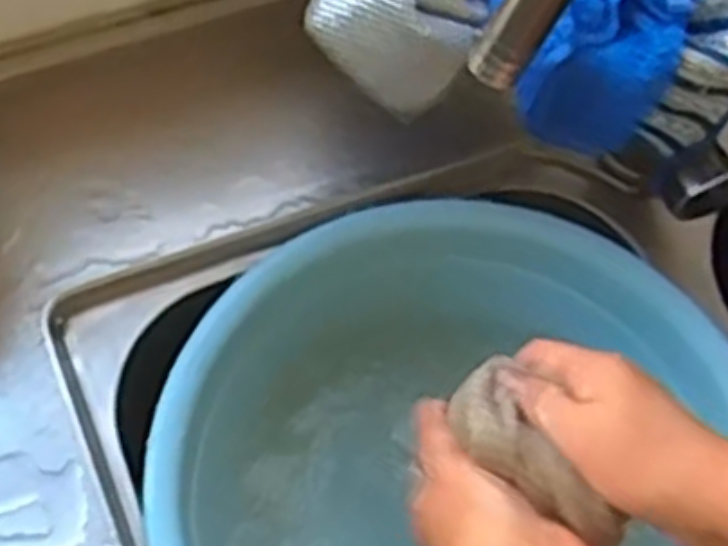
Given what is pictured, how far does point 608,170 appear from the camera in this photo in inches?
28.23

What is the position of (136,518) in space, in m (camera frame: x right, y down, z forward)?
(-0.122, 0.131, 0.595)

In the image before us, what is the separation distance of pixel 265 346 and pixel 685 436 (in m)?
0.299

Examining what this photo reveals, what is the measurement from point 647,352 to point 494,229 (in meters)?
0.121

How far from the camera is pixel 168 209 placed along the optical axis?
66.2 centimetres

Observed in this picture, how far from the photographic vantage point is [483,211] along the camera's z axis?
68.6 cm

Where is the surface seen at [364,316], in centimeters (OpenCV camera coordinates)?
(0.0, 2.8, 71.5)

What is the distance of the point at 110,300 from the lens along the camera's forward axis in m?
0.655

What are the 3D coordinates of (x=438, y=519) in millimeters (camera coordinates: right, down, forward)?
(33, 110, 502)

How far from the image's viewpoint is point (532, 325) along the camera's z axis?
72.2cm

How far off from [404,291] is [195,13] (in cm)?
21.0

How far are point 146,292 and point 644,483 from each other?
312 mm

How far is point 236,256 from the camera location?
2.202ft

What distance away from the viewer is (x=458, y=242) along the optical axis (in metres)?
0.693

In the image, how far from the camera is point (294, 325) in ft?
2.318

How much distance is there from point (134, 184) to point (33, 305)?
0.092m

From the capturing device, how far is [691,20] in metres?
0.588
